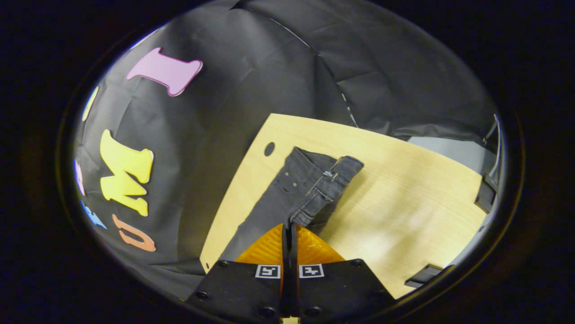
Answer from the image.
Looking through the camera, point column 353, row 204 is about 21.8cm away.
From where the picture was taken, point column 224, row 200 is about 57.8cm away.
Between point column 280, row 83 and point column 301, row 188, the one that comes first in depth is point column 301, row 188.
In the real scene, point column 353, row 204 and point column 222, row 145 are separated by 47.0cm, point to point.
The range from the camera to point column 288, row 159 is 35.8cm.
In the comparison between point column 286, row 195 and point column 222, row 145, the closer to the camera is point column 286, row 195.
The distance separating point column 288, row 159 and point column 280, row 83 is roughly 36.9cm.
